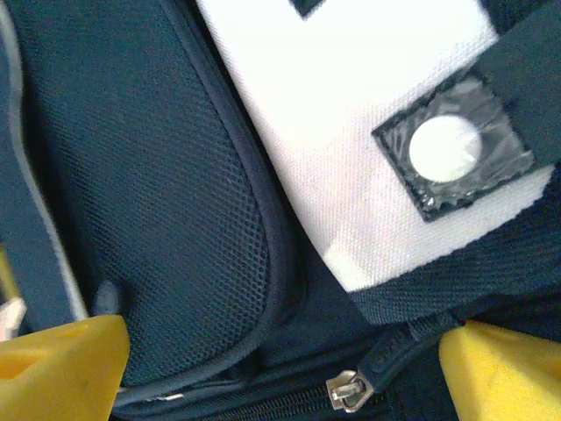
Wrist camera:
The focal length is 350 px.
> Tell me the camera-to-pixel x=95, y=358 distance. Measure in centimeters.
8 centimetres
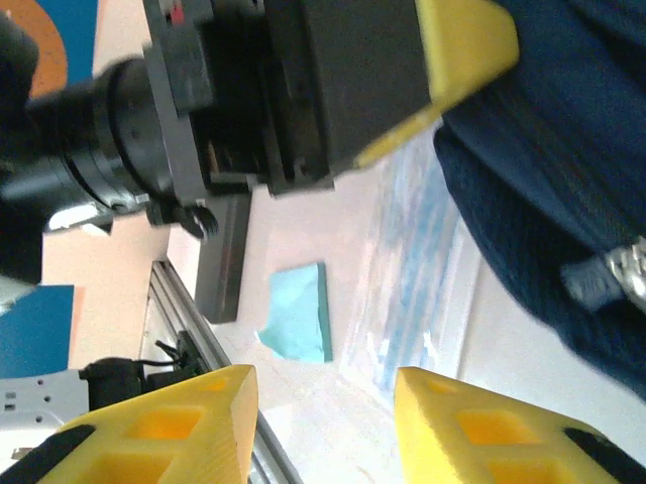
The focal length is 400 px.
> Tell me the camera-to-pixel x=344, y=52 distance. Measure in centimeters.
11 centimetres
